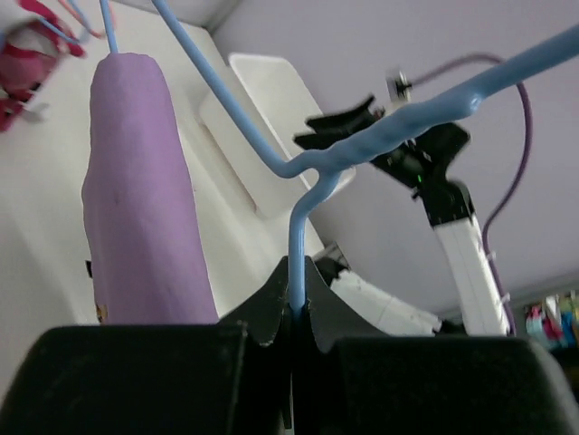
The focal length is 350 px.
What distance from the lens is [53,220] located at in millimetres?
481

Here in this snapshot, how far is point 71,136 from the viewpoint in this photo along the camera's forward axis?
55.3 centimetres

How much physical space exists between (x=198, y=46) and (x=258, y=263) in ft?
2.01

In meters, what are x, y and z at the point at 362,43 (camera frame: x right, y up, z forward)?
(0.164, 0.421, 0.845)

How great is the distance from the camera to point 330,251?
0.96 meters

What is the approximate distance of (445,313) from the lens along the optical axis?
0.90 meters

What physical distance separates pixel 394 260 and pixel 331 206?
22.5 centimetres

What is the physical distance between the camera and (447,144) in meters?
0.51

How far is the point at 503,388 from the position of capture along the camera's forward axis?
3.0 centimetres

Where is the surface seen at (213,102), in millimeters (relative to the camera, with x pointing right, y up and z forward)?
(-169, 243, 745)

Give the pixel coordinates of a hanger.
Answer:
(298,227)

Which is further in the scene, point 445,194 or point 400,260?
point 400,260

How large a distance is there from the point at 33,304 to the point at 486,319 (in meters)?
0.60

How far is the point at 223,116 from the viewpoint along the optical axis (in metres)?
0.74

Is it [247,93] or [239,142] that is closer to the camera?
[247,93]

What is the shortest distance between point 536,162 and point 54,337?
2.841ft

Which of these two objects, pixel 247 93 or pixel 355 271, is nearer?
pixel 247 93

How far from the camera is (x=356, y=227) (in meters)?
0.97
